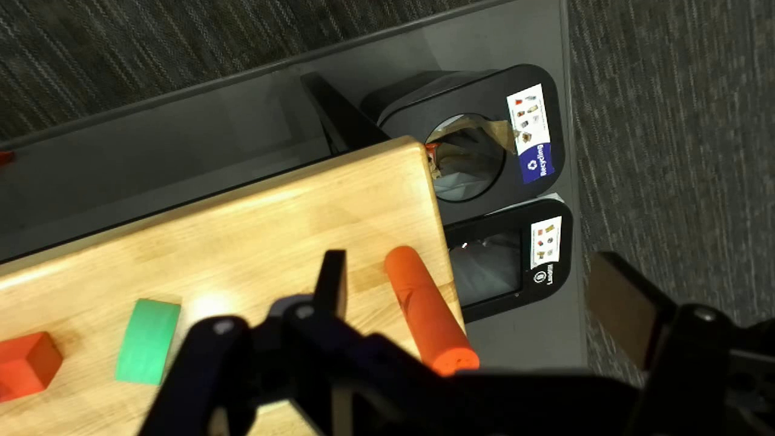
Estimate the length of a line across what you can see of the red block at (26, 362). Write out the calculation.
True size ~ 5.0 cm
Edges: (20, 336), (34, 393)
Apparent size = sqrt((34 - 20)**2 + (393 - 336)**2) = 59 px
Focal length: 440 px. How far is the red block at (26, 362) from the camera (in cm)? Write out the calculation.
Depth = focal length * true size / apparent size = 440 * 5.0 / 59 = 37.3 cm
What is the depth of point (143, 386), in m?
0.434
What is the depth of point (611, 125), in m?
1.616
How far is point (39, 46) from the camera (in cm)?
109.4
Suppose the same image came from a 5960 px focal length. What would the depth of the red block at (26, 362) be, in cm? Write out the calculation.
Depth = focal length * true size / apparent size = 5960 * 5.0 / 59 = 505.1 cm
